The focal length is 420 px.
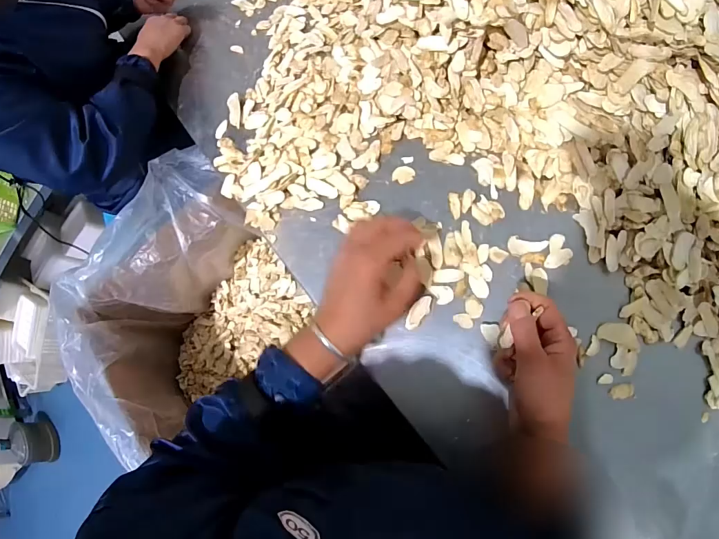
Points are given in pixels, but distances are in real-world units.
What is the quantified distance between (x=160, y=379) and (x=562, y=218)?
859mm

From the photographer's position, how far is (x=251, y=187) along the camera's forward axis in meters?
0.53

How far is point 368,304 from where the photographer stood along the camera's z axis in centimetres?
36.7

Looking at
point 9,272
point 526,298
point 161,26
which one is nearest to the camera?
point 526,298

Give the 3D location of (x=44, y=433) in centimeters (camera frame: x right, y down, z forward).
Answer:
(-169.8, 92.8, 170.5)

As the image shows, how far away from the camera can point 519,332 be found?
334 millimetres

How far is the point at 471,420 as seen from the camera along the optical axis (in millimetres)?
400

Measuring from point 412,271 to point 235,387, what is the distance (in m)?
0.20

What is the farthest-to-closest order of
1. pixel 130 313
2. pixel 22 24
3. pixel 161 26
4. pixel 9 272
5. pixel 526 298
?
pixel 9 272 > pixel 130 313 > pixel 161 26 > pixel 22 24 > pixel 526 298

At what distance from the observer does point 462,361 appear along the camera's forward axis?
414mm

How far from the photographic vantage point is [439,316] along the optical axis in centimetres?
43.3

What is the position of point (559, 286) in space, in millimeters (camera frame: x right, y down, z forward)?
(208, 18, 403)

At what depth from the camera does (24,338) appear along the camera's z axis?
1.24 meters

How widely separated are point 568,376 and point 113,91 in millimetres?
663

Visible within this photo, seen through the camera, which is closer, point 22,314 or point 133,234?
point 133,234

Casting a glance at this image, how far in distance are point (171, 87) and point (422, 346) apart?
60.3cm

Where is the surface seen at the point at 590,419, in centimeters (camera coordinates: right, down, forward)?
(23.7, 15.3, 36.4)

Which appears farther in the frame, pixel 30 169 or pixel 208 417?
pixel 30 169

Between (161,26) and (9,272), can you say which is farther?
(9,272)

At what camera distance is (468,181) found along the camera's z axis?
1.468 feet

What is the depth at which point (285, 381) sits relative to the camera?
1.174 ft

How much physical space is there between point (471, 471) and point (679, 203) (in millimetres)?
339

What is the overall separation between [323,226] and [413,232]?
0.13 metres
